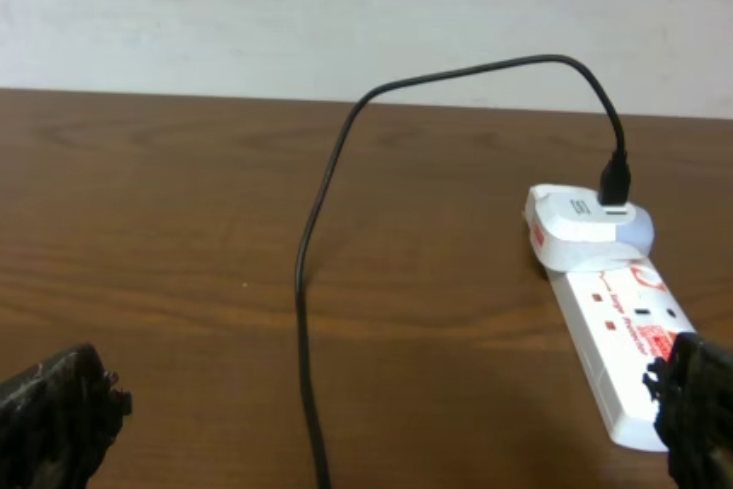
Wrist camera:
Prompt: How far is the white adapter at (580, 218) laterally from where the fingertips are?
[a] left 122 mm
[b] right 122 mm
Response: [b] right 122 mm

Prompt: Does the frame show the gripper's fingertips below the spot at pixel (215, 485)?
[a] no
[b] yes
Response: [a] no

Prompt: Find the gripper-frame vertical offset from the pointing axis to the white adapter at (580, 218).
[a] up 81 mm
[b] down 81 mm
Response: [b] down 81 mm

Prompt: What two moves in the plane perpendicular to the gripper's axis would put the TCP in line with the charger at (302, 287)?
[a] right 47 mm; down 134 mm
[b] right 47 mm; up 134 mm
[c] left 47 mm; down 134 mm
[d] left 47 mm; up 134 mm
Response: [c] left 47 mm; down 134 mm

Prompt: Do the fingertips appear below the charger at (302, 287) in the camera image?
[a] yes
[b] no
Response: [a] yes

